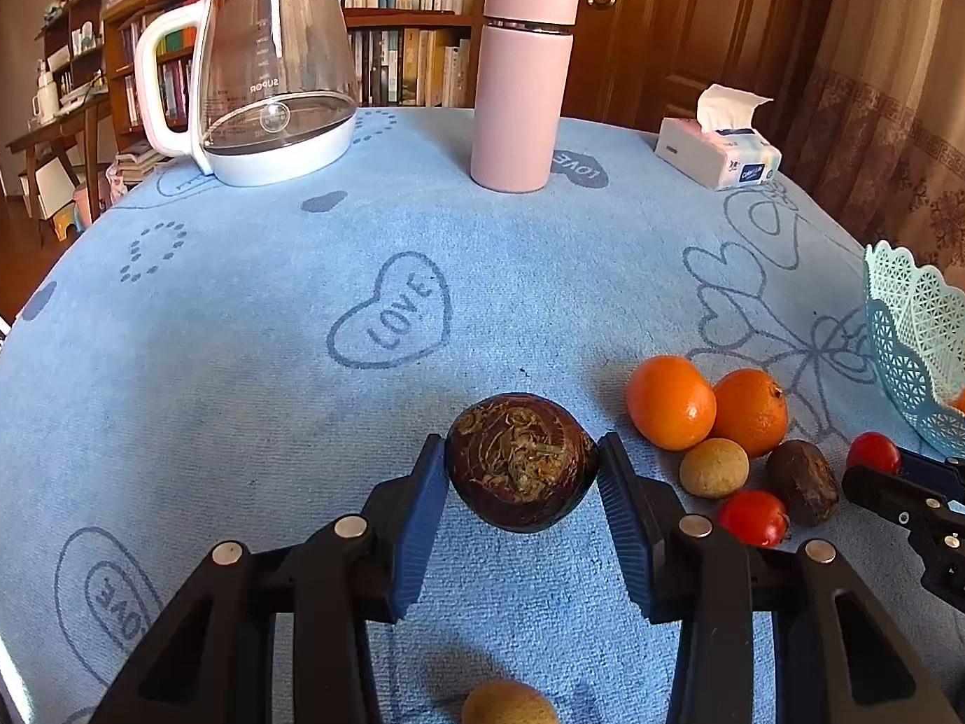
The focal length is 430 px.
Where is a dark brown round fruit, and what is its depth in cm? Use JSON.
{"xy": [519, 464], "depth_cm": 10.6}
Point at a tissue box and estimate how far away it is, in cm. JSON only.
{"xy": [720, 151], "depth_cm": 36.1}
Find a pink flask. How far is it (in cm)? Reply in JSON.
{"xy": [523, 89], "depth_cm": 26.1}
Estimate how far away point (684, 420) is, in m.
0.15
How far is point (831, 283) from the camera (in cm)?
29.5
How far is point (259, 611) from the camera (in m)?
0.06
